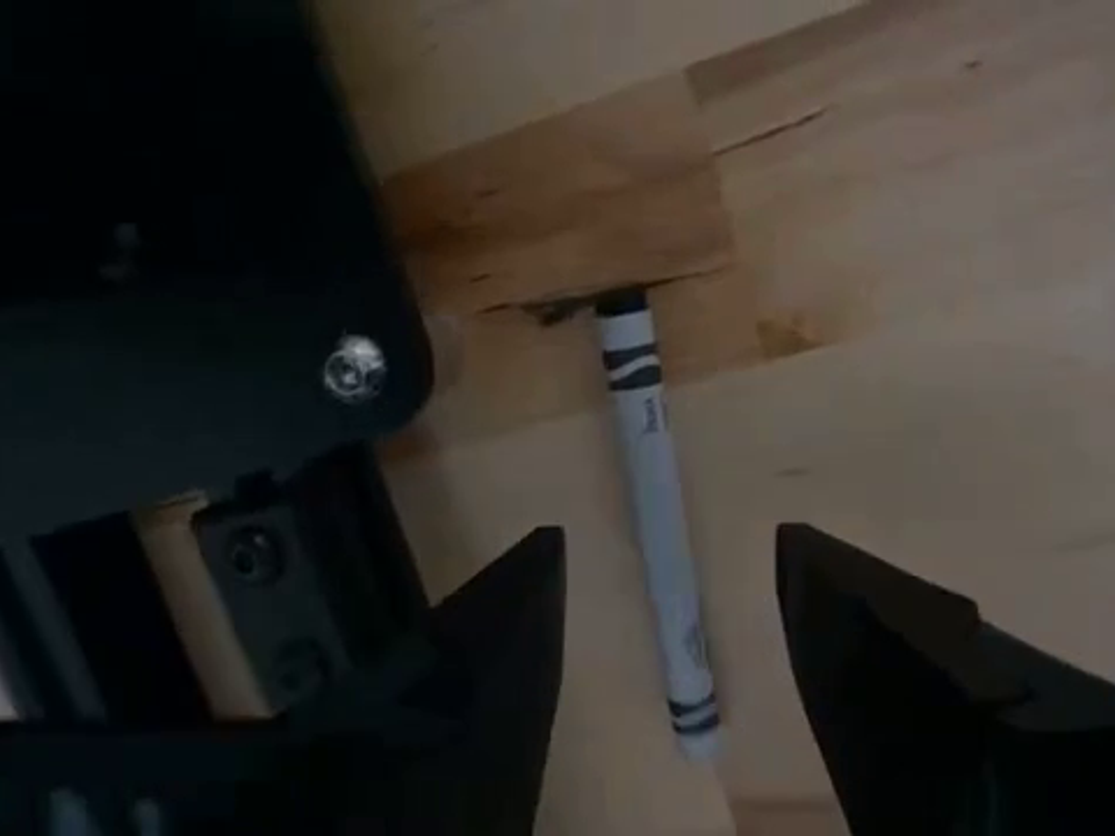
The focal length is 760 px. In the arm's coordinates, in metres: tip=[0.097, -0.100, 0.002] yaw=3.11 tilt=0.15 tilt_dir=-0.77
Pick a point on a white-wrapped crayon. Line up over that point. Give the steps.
White-wrapped crayon: at (653, 523)
Where the gripper would land: (683, 509)
Offset right in the image ≈ -0.005 m
Offset up in the image ≈ -0.003 m
Image right, in the arm's axes = (cos(yaw), sin(yaw)) = (cos(3.11), sin(3.11)) = (-1.000, 0.032)
Image up, in the arm's axes = (-sin(yaw), cos(yaw)) = (-0.032, -1.000)
Move = offset right * image right + offset up * image up = -0.005 * (-1.000, 0.032) + (-0.003) * (-0.032, -1.000) = (0.005, 0.003) m
Goal = tip + move = (0.097, -0.100) + (0.005, 0.003) = (0.102, -0.097) m
Distance to move = sqrt(0.005^2 + 0.003^2) = 0.006 m
Lined up to begin with (within 0.02 m)? 0.006 < 0.02, so yes
